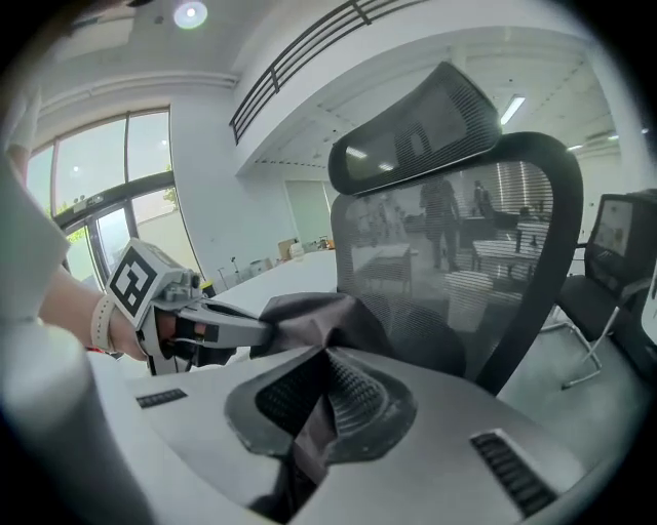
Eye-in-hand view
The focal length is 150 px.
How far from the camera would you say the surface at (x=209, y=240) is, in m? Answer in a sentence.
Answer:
Along the camera's viewing axis, the surface at (x=209, y=240) is 2.429 meters out.
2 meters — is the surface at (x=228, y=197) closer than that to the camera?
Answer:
nope
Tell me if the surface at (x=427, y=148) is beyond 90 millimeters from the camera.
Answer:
yep
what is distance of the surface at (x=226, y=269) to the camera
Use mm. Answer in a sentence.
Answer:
The distance from the camera to the surface at (x=226, y=269) is 2673 millimeters.
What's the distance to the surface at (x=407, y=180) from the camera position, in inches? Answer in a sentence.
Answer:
In camera coordinates, the surface at (x=407, y=180) has a depth of 10.3 inches.
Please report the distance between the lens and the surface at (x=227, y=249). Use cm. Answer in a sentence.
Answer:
The surface at (x=227, y=249) appears at a camera distance of 267.8 centimeters.
